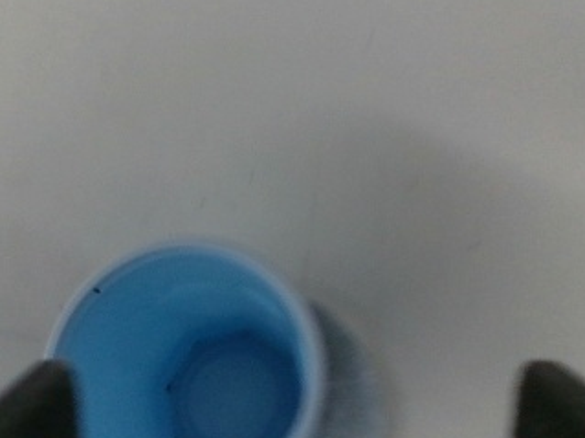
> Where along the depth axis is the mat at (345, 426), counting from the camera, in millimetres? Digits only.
263
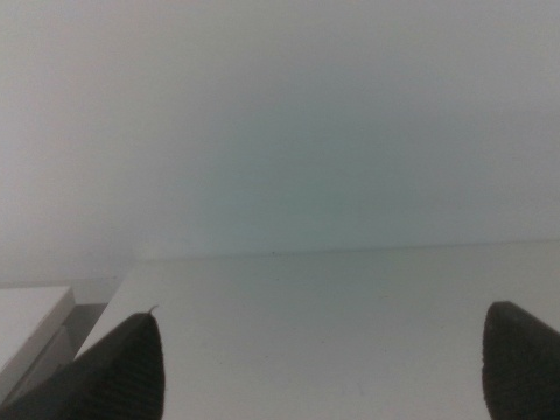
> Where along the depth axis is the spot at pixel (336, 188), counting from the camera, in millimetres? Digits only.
636
